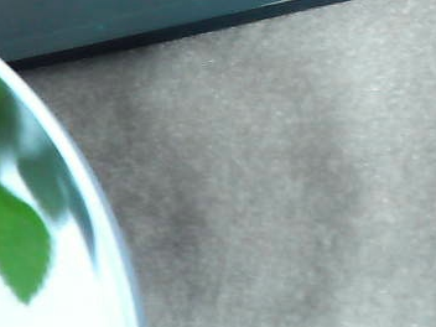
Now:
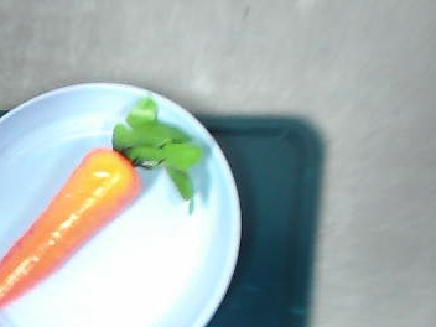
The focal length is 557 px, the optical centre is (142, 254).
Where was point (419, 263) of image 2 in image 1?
out of view
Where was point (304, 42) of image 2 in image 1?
out of view
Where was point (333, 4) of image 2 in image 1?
out of view
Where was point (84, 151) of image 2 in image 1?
out of view
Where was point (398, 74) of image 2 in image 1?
out of view
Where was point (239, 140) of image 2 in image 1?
out of view
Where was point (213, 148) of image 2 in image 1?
out of view
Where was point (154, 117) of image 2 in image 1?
out of view
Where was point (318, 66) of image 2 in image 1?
out of view
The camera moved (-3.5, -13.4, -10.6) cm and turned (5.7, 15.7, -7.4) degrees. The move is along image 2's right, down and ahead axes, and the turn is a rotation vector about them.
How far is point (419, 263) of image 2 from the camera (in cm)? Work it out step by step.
In image 1: out of view, so can't triangulate
Estimated depth: about 32.9 cm
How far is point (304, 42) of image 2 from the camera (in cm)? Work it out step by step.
In image 1: out of view, so can't triangulate
Estimated depth: about 37.5 cm
